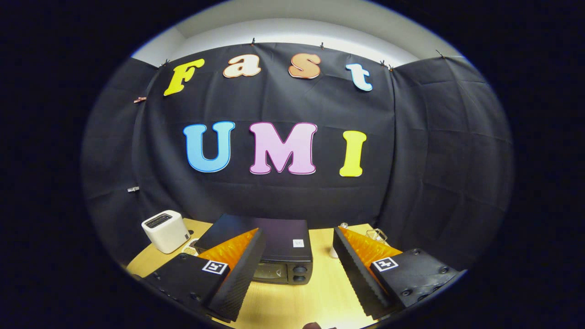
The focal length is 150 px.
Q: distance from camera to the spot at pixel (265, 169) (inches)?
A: 33.4 inches, roughly.
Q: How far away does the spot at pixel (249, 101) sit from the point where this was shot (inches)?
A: Looks like 30.8 inches.
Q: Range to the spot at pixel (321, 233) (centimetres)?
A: Roughly 68.4 centimetres from the viewpoint.
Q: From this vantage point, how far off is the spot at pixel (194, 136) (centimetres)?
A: Depth: 76.2 centimetres.
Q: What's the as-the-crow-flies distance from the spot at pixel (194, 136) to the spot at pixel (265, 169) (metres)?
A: Roughly 0.535 metres in a straight line.
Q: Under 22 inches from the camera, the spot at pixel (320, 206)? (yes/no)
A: No
